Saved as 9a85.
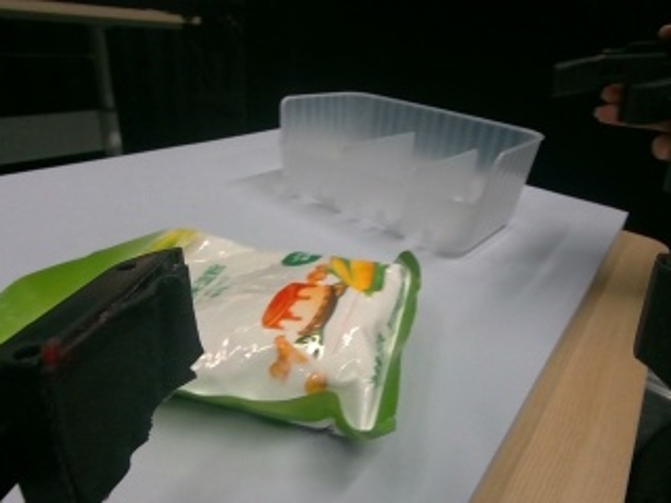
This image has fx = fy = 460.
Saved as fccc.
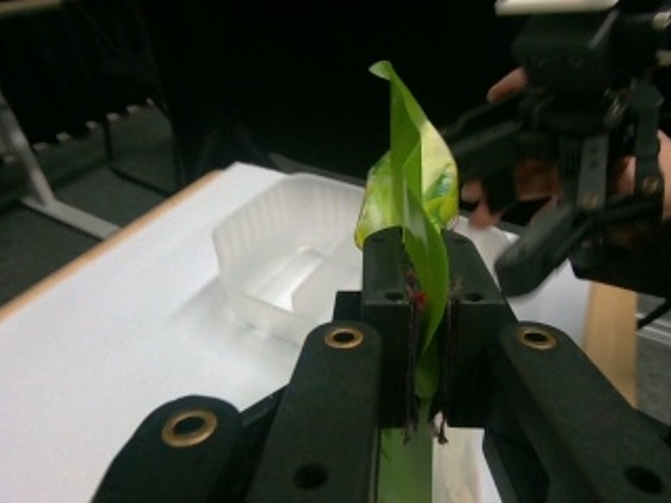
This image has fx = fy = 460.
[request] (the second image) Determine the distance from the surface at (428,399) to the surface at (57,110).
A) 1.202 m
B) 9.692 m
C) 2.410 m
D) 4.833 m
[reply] C) 2.410 m
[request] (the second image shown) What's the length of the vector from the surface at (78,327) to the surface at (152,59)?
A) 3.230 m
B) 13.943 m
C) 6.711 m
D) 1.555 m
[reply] D) 1.555 m
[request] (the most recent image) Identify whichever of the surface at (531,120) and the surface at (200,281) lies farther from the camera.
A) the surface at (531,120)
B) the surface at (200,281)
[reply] B) the surface at (200,281)
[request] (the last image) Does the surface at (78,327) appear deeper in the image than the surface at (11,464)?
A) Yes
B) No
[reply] A) Yes
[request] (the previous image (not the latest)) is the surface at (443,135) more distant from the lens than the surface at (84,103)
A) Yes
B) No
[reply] B) No
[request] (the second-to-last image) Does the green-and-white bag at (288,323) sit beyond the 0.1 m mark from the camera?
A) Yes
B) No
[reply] A) Yes
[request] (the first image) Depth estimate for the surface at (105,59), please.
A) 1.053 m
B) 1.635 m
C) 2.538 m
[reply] B) 1.635 m
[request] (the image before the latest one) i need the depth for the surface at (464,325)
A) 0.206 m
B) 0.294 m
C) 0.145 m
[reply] B) 0.294 m
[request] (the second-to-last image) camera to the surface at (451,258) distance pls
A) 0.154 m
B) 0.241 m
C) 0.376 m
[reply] C) 0.376 m
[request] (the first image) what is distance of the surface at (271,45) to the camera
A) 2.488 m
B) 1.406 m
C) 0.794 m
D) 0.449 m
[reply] B) 1.406 m
